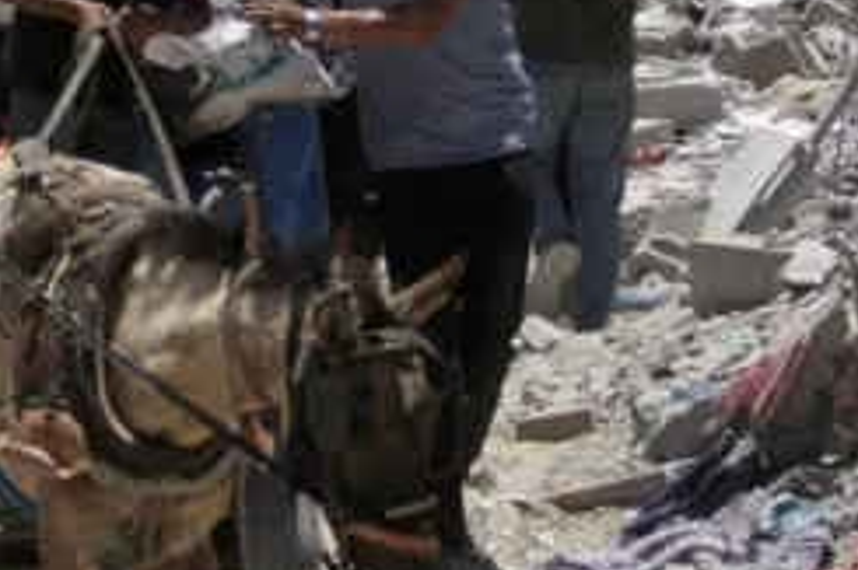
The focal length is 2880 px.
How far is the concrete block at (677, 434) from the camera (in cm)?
653.9
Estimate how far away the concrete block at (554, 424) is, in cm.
708.6
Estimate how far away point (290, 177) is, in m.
5.949
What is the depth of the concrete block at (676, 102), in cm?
1061.7
